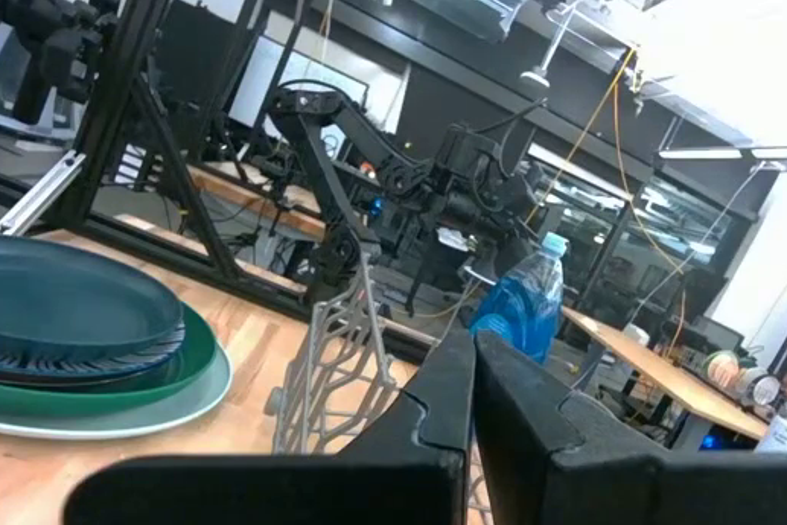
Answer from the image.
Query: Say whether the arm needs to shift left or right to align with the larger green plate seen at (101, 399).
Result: Left
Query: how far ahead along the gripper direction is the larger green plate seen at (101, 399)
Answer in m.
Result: 0.18 metres
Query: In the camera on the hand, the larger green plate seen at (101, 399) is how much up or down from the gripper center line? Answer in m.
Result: Down: 0.15 metres
